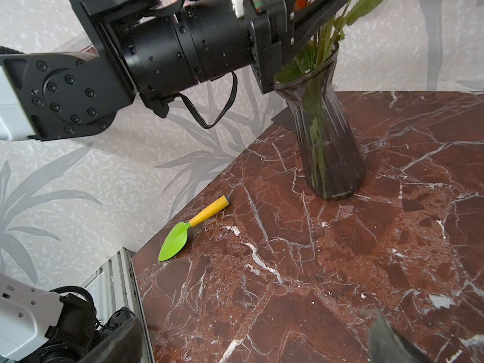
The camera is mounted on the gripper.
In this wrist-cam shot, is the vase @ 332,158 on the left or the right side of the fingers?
right
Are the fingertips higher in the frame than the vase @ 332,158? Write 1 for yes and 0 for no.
0
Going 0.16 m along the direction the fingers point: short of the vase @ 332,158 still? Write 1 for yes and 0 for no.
1
